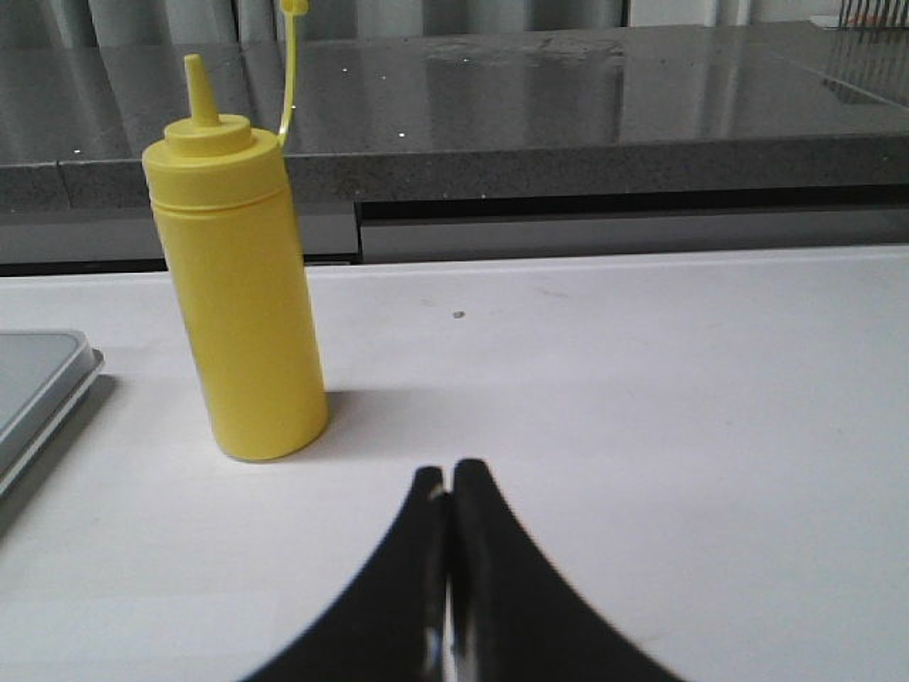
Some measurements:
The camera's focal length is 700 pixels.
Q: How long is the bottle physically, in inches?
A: about 7.9 inches
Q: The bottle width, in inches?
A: about 2.3 inches
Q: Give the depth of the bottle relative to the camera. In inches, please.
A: about 11.7 inches
